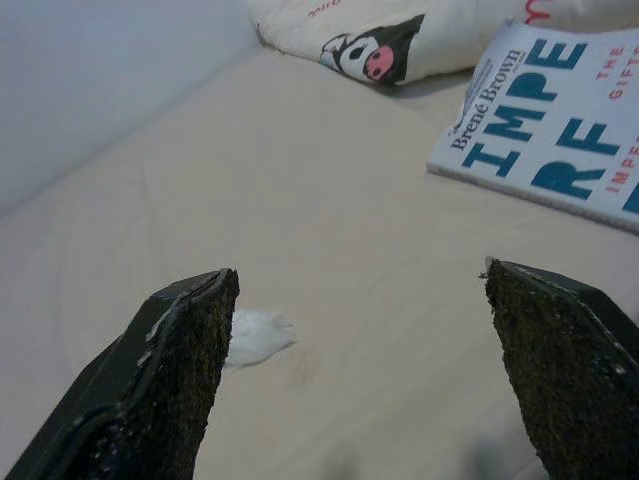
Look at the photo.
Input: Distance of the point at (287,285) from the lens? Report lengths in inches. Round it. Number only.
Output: 13
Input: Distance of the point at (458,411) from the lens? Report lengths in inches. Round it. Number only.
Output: 9
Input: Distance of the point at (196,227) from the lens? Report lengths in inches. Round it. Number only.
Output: 19
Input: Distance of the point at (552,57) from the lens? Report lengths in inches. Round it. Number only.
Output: 13
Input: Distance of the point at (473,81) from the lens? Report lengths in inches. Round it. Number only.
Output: 14
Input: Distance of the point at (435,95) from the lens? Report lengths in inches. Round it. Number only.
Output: 17
